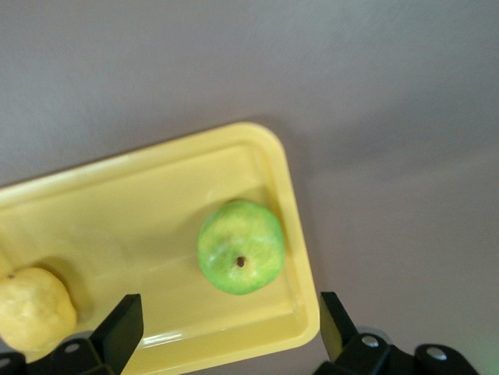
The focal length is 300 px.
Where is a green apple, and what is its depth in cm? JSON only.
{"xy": [242, 237], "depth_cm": 25.1}
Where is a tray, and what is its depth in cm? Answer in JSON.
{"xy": [111, 224], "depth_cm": 30.8}
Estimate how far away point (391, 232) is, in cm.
33.0
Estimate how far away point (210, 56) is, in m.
0.258
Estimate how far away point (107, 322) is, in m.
0.120
